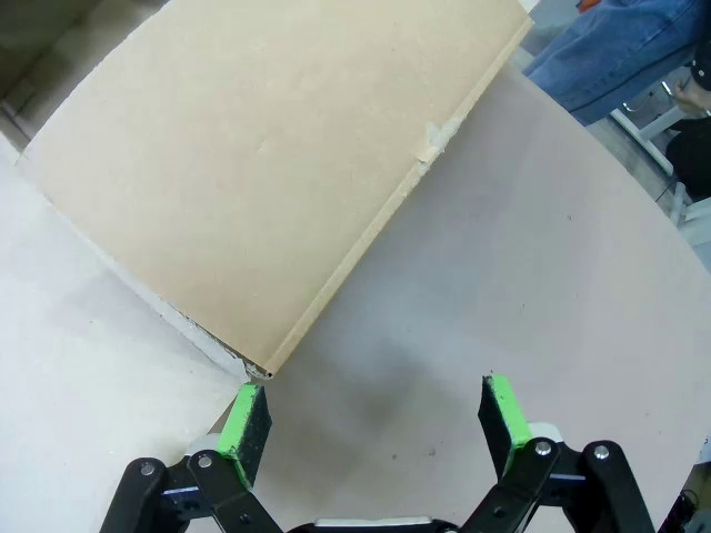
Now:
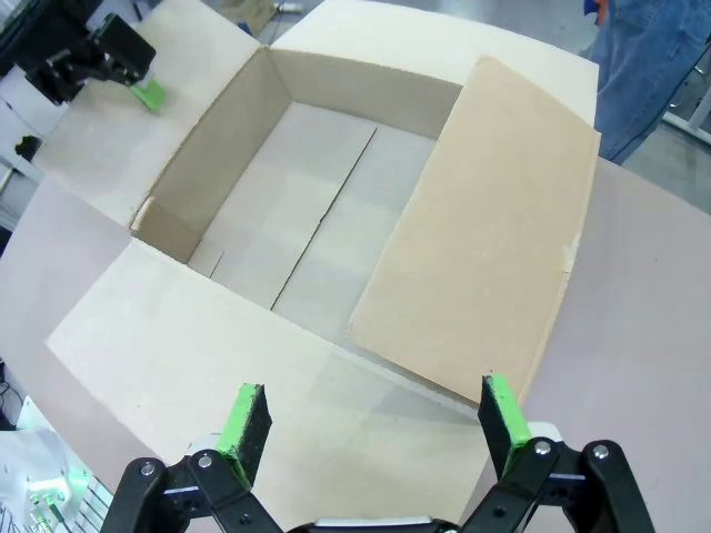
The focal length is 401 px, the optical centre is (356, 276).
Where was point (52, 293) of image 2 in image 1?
out of view
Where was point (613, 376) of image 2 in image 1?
[474, 350]
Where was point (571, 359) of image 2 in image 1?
[419, 310]
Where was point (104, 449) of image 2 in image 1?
out of view
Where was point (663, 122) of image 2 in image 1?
[612, 120]
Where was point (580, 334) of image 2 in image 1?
[440, 281]
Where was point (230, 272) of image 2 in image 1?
[38, 116]
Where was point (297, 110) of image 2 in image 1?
out of view
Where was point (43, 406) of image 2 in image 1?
out of view
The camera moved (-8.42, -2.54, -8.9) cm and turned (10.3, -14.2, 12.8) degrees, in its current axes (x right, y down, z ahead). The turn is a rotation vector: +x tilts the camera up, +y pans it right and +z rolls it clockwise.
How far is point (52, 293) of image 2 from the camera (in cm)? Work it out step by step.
Same point in image 1: out of view, so can't triangulate
Estimated depth ≈ 45.3 cm
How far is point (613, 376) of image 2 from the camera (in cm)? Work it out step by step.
Same point in image 1: (474, 350)
Lens distortion: too large to triangulate
Estimated depth ≈ 31.1 cm
